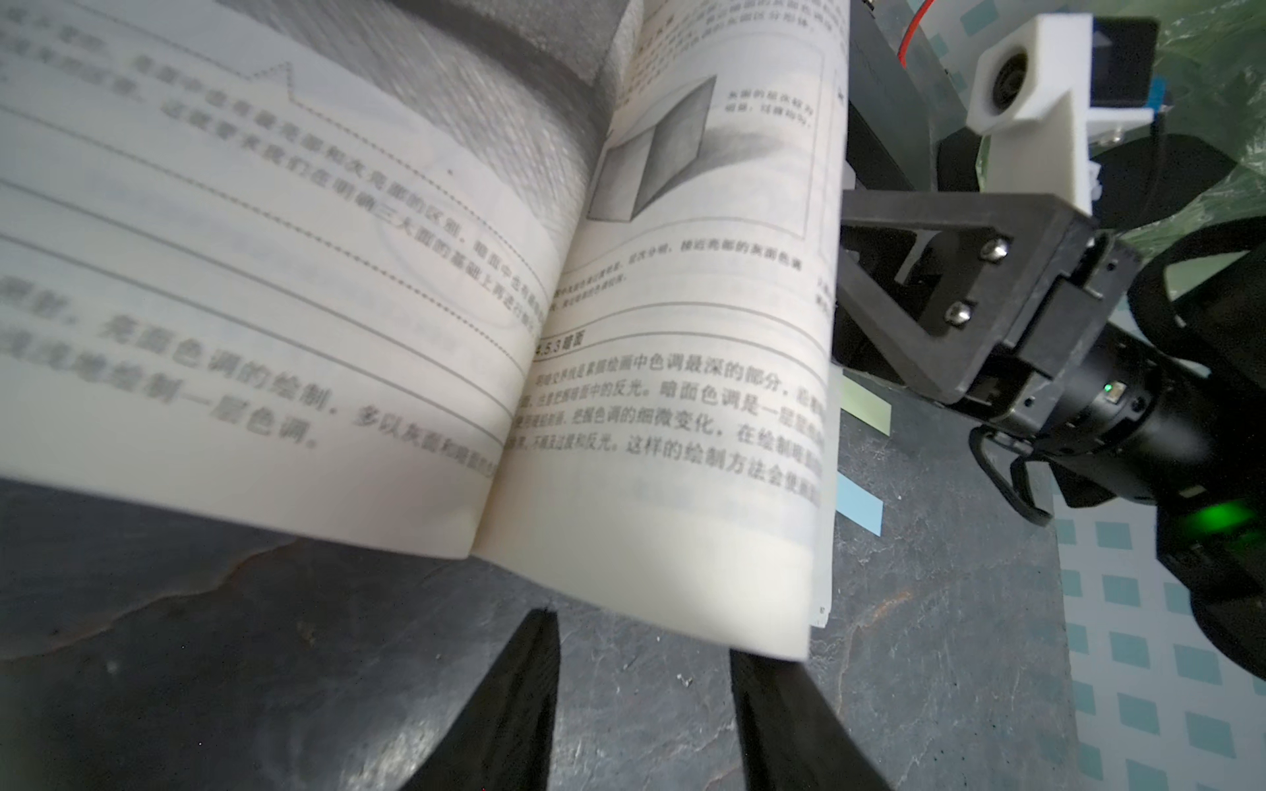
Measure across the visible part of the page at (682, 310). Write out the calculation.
Actual size ≈ 7.3 cm
Edge pixels: (555, 293), (830, 331)
Size in pixels = √((830 - 555)² + (331 - 293)²) = 278 px
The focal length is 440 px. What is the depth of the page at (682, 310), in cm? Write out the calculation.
Depth = focal length × actual size / size in pixels = 440 × 7.3 / 278 = 11.6 cm
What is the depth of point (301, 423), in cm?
8.5
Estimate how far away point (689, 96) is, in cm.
12.5
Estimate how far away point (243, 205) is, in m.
0.08
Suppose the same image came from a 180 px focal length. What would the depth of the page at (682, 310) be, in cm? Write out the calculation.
Depth = focal length × actual size / size in pixels = 180 × 7.3 / 278 = 4.7 cm
